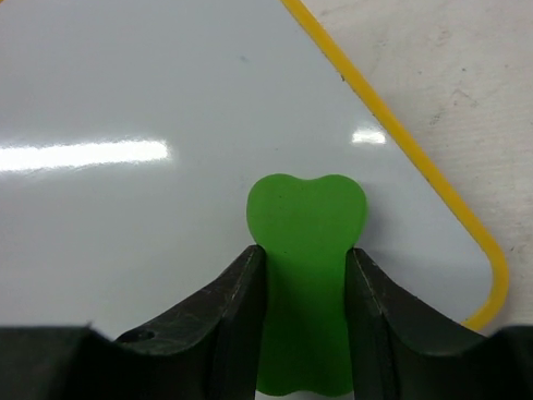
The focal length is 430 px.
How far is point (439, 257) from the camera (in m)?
0.151
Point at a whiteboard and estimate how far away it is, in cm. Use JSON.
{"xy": [145, 80], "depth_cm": 16.0}
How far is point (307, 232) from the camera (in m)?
0.143
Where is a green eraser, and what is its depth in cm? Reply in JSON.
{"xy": [306, 221], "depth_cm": 14.3}
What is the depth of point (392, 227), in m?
0.152
